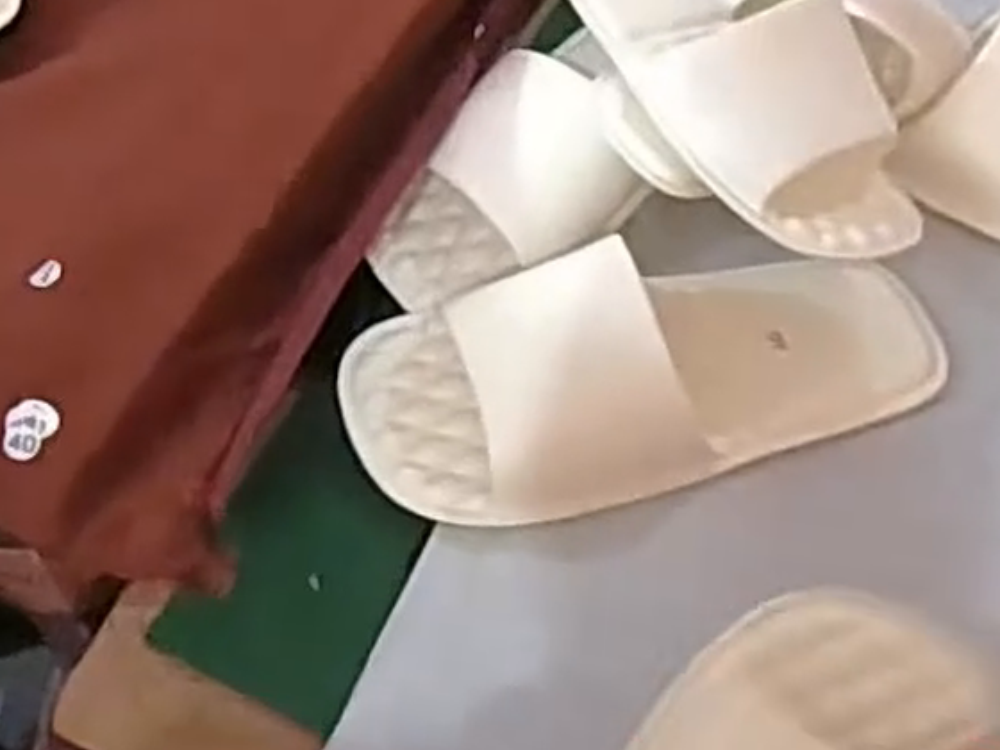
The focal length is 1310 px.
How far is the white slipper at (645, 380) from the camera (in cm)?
57.3
